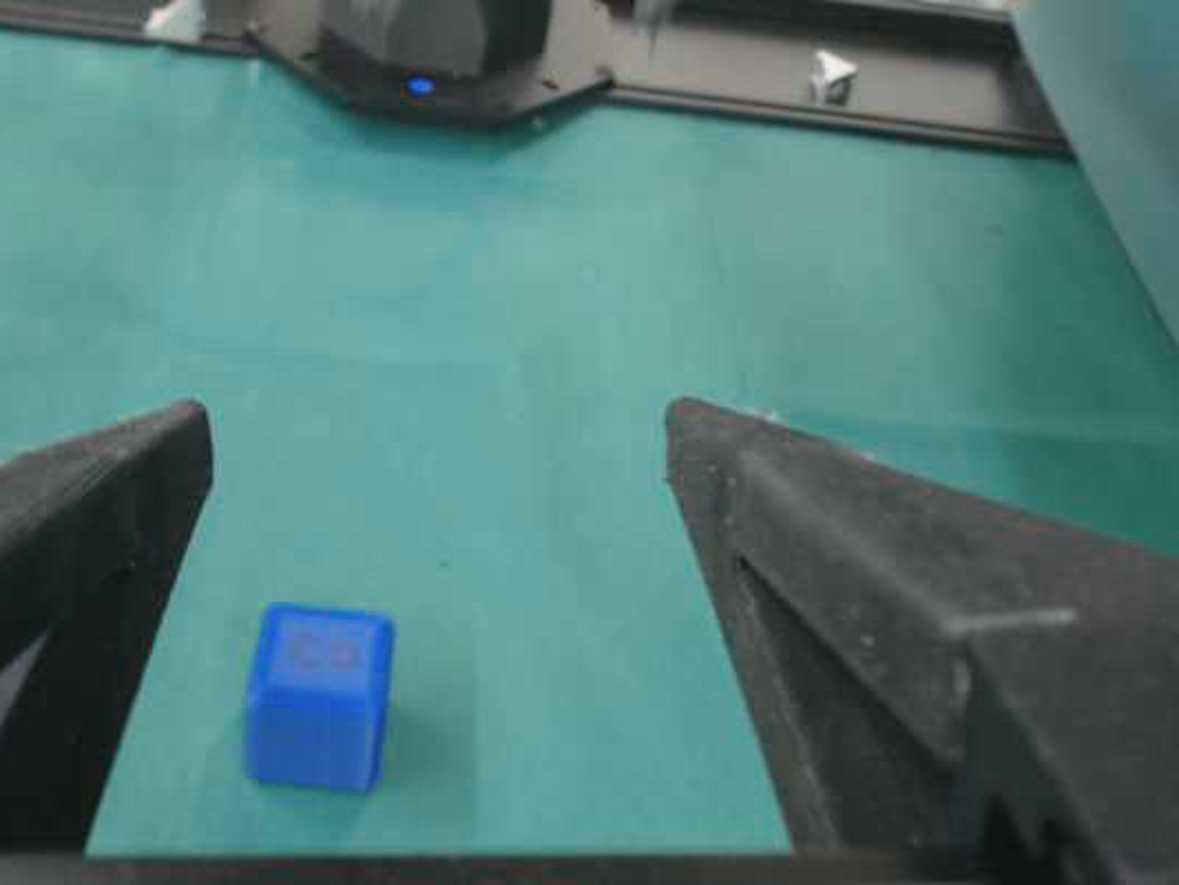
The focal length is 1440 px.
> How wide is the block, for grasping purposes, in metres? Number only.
0.040
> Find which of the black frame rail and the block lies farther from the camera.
black frame rail
